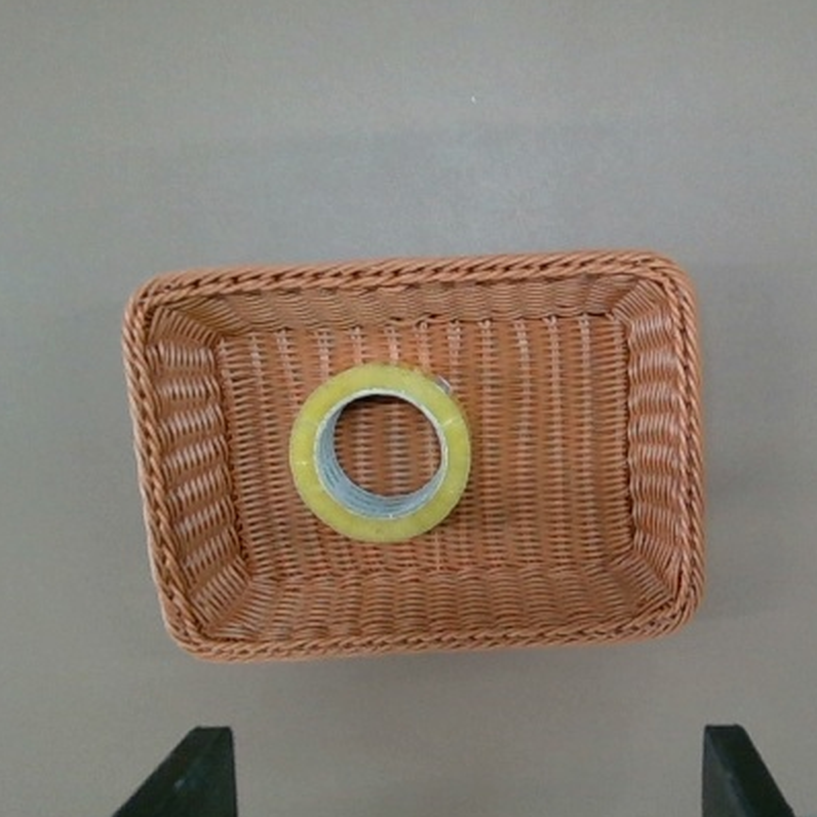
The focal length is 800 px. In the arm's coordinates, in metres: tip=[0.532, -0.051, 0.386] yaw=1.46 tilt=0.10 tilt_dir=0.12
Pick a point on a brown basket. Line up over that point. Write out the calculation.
Brown basket: pixel (567, 542)
Where the gripper would land: (493, 433)
Error right in the picture ≈ 0.049 m
Error up in the picture ≈ -0.076 m
Picture right, in the arm's axes = (cos(yaw), sin(yaw)) = (cos(1.46), sin(1.46)) = (0.111, 0.994)
Picture up, in the arm's axes = (-sin(yaw), cos(yaw)) = (-0.994, 0.111)
Move = error right · picture right + error up · picture up = 0.049 · (0.111, 0.994) + (-0.076) · (-0.994, 0.111) = (0.081, 0.040) m
New position = tip + move = (0.532, -0.051) + (0.081, 0.040) = (0.613, -0.011) m
Distance to move = √(0.081² + 0.040²) = 0.090 m
Lined up before the move (within 0.02 m)? 0.090 ≥ 0.02, so no
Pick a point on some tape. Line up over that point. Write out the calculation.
Tape: pixel (366, 516)
Where the gripper would land: (493, 433)
Error right in the picture ≈ -0.080 m
Error up in the picture ≈ -0.042 m
Picture right, in the arm's axes = (cos(yaw), sin(yaw)) = (cos(1.46), sin(1.46)) = (0.111, 0.994)
Picture up, in the arm's axes = (-sin(yaw), cos(yaw)) = (-0.994, 0.111)
Move = error right · picture right + error up · picture up = -0.080 · (0.111, 0.994) + (-0.042) · (-0.994, 0.111) = (0.033, -0.084) m
New position = tip + move = (0.532, -0.051) + (0.033, -0.084) = (0.565, -0.135) m
Distance to move = √(0.033² + (-0.084)²) = 0.090 m
Lined up before the move (within 0.02 m)? 0.090 ≥ 0.02, so no
